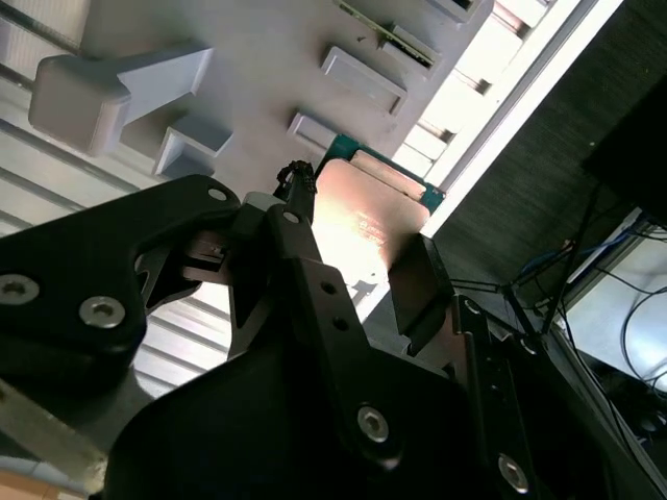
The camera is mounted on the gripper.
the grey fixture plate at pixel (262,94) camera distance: 280 mm
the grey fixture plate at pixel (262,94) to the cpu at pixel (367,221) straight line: 168 mm
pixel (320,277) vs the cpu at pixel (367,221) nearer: pixel (320,277)
